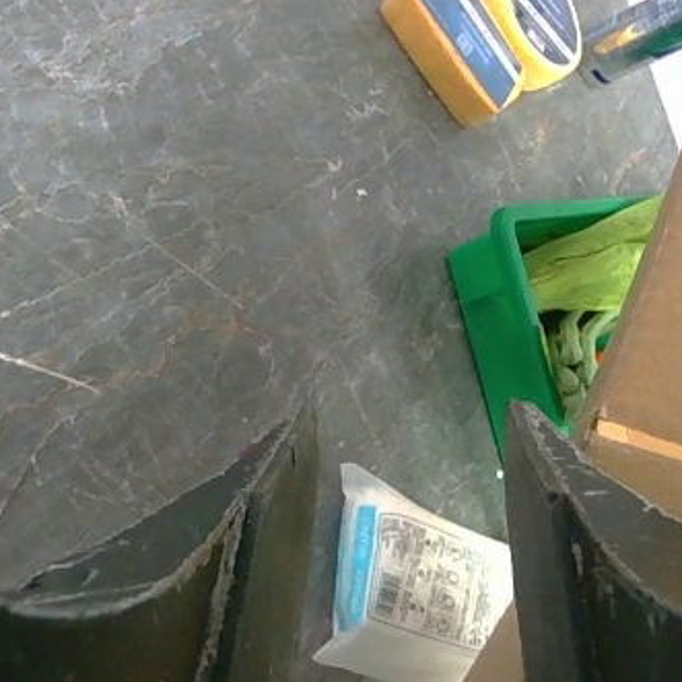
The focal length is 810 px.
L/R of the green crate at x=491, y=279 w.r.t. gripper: right
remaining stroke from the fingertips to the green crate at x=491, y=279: 10 in
